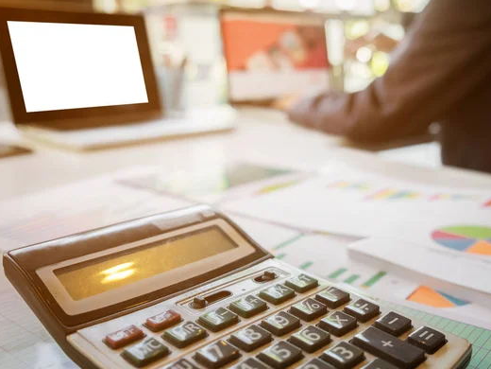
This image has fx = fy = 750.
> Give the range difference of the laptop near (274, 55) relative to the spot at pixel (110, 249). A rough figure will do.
Roughly 1.2 metres.
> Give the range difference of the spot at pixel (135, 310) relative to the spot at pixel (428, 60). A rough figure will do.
Roughly -0.8 metres.
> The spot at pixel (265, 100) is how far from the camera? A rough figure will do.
Roughly 2.1 metres.
